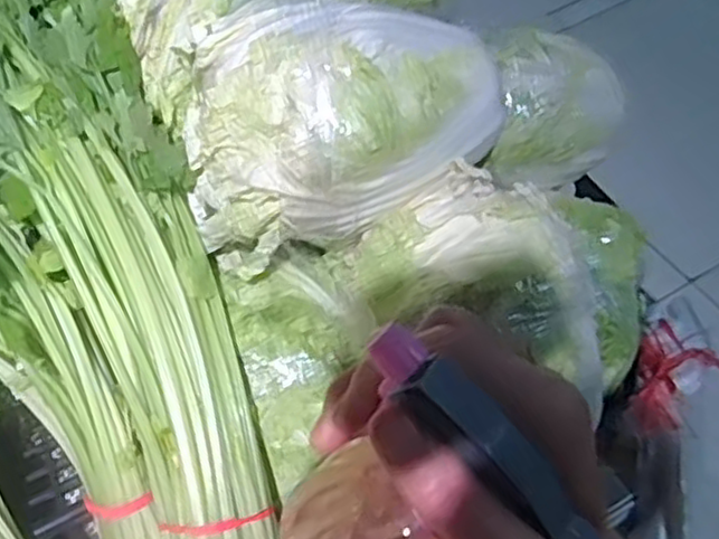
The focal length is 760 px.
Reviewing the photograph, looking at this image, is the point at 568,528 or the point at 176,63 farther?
the point at 176,63

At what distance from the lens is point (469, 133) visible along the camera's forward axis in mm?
475

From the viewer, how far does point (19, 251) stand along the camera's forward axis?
439 mm

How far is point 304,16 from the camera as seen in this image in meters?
0.42

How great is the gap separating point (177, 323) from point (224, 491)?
10.0 cm

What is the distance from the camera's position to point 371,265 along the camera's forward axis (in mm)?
430

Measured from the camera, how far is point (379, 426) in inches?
9.42

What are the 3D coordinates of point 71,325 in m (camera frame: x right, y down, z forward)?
(-0.178, 0.035, 0.455)

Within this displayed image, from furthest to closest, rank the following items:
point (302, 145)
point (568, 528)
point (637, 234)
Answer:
point (637, 234)
point (302, 145)
point (568, 528)

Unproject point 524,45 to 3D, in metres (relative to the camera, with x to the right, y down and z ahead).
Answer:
(0.123, -0.169, 0.588)

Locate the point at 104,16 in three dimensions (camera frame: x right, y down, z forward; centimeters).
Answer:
(-16.6, -16.6, 48.1)

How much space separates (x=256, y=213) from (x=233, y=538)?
0.18 m

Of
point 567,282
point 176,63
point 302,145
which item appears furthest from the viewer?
point 176,63

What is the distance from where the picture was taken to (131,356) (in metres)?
0.44

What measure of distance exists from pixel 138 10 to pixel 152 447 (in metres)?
0.29

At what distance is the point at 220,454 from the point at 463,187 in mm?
211

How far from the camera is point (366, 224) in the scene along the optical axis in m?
0.45

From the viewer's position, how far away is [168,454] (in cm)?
43.4

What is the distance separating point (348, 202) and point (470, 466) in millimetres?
218

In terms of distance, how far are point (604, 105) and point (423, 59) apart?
237 millimetres

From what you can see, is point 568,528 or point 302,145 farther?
point 302,145

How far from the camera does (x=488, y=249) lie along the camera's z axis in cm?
43.5

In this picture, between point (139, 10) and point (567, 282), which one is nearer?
point (567, 282)
